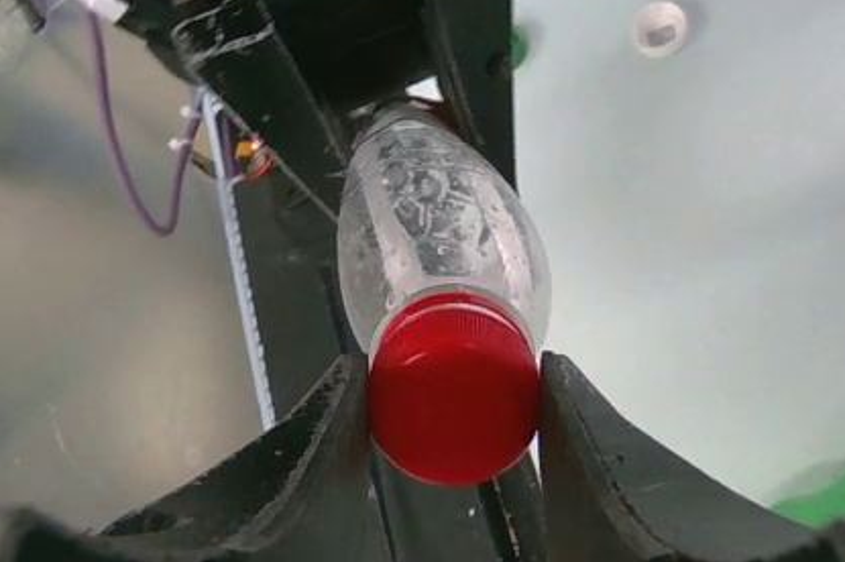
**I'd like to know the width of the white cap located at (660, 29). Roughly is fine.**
3 centimetres.

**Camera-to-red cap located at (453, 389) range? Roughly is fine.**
14 centimetres.

